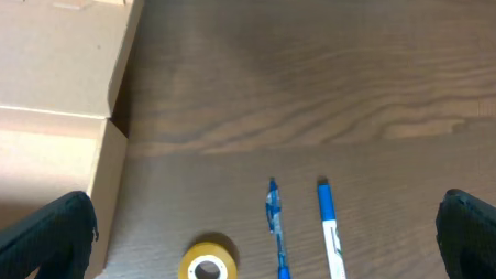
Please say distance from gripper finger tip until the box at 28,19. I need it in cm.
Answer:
around 34.5 centimeters
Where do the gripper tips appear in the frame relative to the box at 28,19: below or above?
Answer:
below
